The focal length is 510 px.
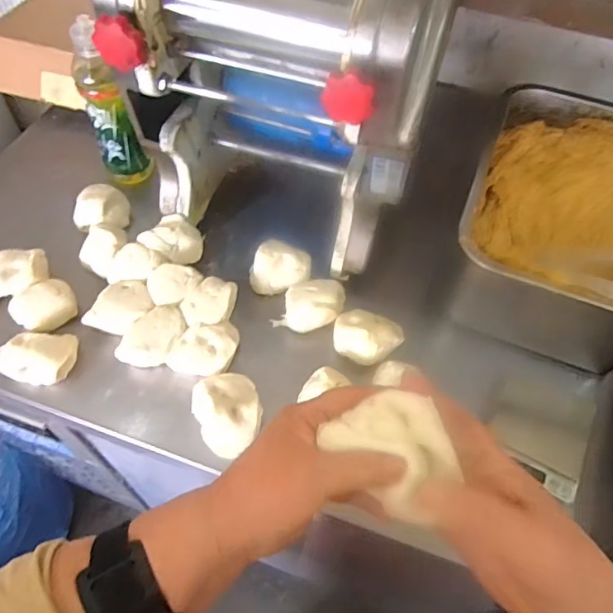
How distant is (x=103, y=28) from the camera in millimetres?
429

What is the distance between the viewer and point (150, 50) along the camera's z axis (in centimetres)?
47.6

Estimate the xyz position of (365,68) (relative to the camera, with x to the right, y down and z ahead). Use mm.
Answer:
(48, -193, 415)

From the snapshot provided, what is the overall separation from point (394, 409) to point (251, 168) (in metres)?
0.602

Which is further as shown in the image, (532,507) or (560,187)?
(560,187)

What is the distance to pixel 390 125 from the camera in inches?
17.92

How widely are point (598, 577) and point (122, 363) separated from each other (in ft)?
1.673

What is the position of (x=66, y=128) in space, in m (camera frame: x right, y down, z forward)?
(-0.398, -0.296, 0.849)

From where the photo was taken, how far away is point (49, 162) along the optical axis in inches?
32.32

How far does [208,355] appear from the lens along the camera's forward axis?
1.916ft

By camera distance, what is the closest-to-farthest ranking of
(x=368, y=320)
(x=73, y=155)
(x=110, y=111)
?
(x=368, y=320), (x=110, y=111), (x=73, y=155)

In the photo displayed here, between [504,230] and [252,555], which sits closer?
[252,555]

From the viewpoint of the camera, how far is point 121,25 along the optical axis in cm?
43.6

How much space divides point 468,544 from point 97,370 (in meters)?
0.479

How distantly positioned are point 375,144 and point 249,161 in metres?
0.367

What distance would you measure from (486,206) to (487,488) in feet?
1.424

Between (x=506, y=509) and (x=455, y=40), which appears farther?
(x=455, y=40)

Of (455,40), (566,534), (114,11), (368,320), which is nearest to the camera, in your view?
(566,534)

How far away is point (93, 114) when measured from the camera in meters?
0.693

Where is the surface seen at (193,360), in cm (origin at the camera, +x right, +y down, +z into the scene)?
(-13.0, 6.2, 58.9)

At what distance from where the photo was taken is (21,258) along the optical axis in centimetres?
64.9

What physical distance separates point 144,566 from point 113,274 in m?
0.446

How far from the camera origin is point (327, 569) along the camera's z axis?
123.9 cm
